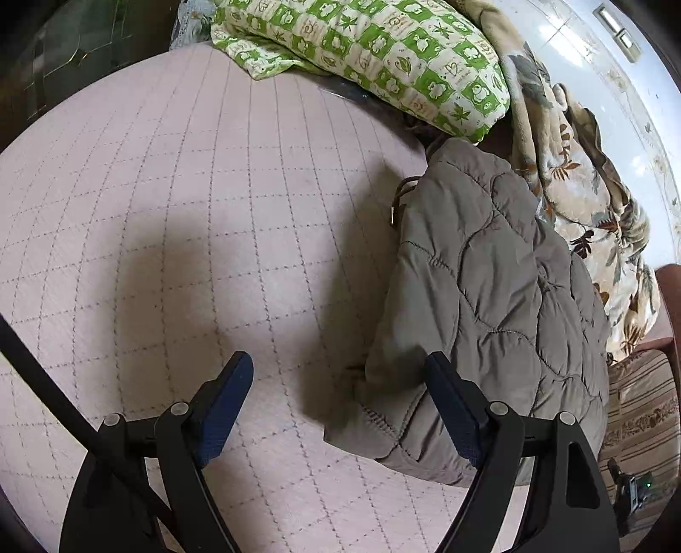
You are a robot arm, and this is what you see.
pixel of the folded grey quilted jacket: [490, 289]
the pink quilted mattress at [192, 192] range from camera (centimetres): 17.6
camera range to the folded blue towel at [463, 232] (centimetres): No folded blue towel in this image.
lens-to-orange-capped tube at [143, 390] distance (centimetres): Can't see any orange-capped tube.
